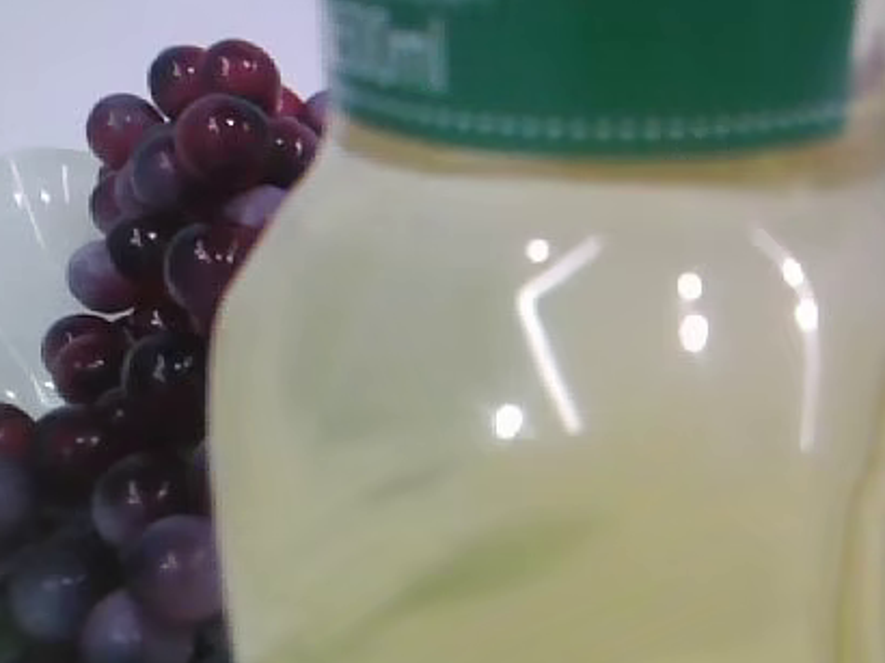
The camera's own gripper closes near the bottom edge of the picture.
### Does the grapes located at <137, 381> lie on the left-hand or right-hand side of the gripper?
left

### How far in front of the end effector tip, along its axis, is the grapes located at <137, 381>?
approximately 3 in

